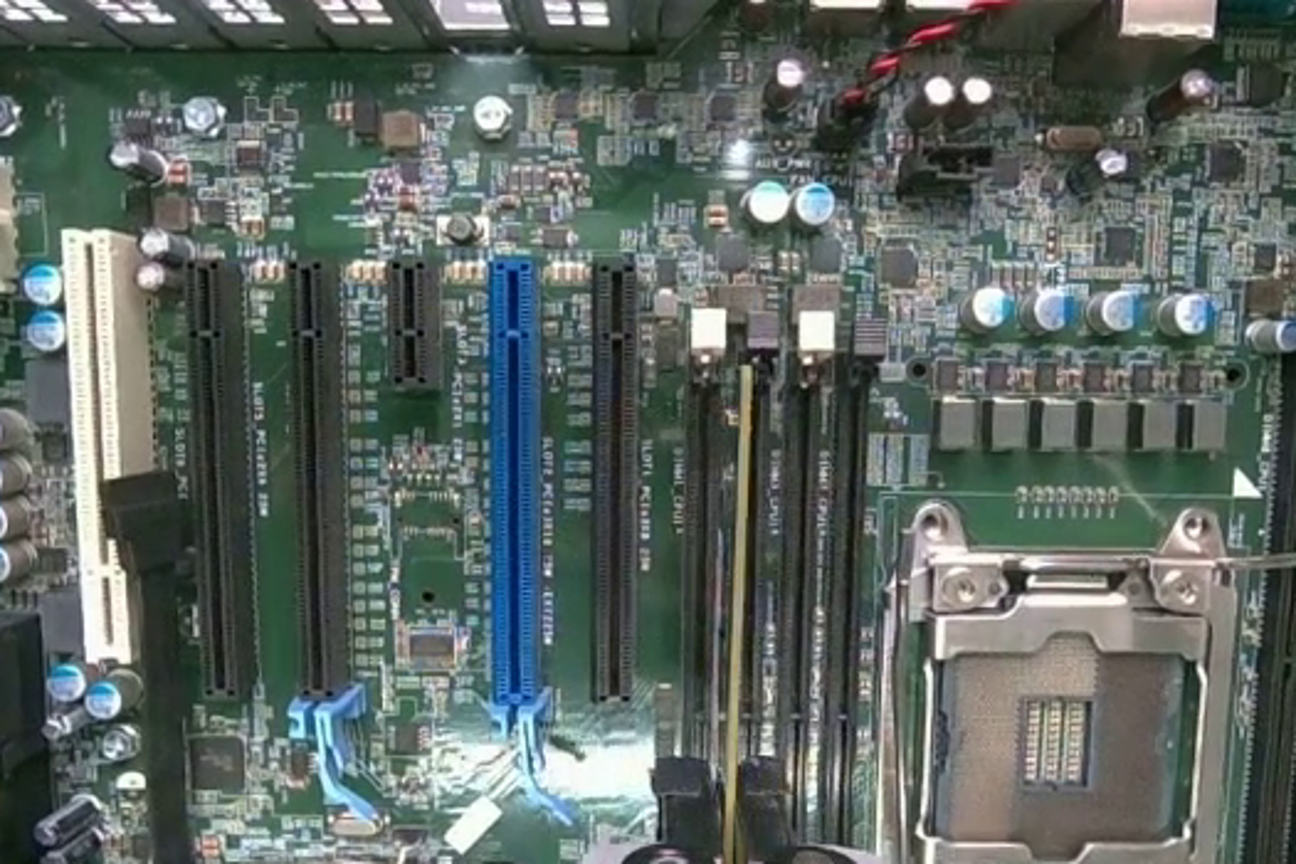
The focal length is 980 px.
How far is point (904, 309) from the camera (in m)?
0.203
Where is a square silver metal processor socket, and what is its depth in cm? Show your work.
Location: (1080, 670)
Opposite edges: (926, 710), (1229, 719)
Size in pixels = √((1229 − 926)² + (719 − 710)²) = 303 px
Physical size ≈ 6.7 cm
Distance from the camera = focal length × physical size / size in pixels = 980 × 6.7 / 303 = 21.7 cm
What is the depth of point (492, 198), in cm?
20.1
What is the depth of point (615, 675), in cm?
20.8
